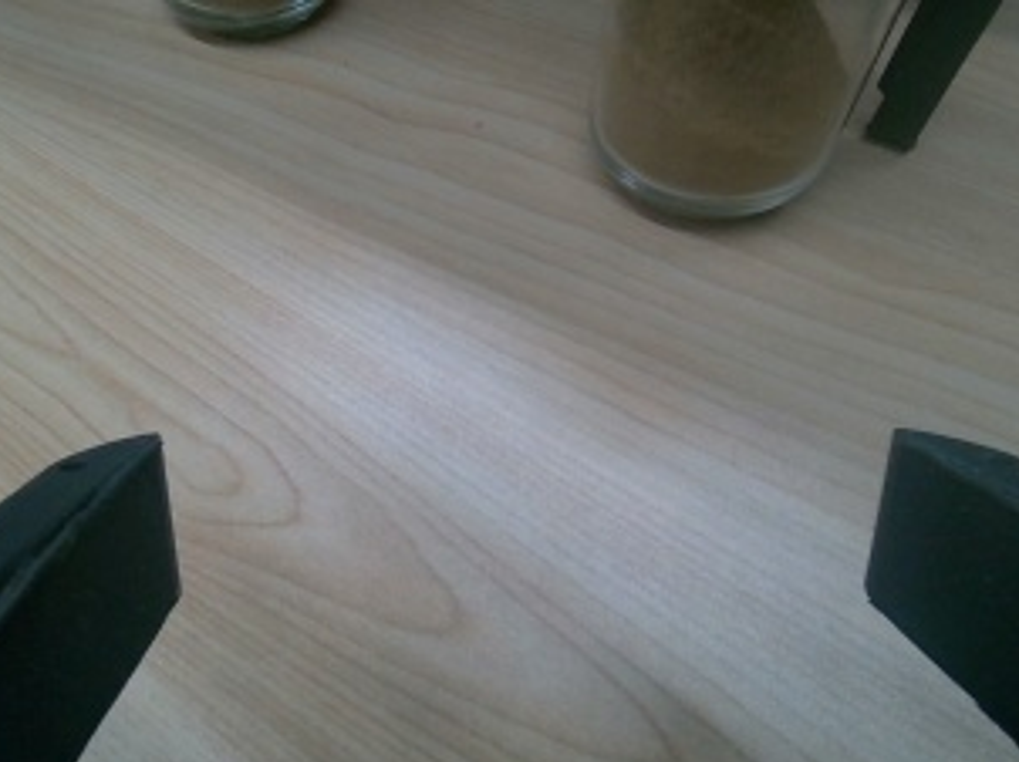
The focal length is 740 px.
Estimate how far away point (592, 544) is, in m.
0.17
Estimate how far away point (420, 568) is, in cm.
16.4
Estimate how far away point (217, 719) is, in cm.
15.1
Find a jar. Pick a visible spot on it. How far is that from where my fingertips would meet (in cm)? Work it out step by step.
Where the fingertips would meet: pixel (509, 447), depth ≈ 11.2 cm
Jar: pixel (733, 75), depth ≈ 18.5 cm
Ahead = object depth - fingertip depth = 18.5 - 11.2 = 7.3 cm
Right of the fingertips ≈ 6.3 cm
Down from the fingertips ≈ -9.0 cm
Total distance = √(ahead² + right² + down²) = √(7.3² + 6.3² + (-9.0)²) = 13.2 cm
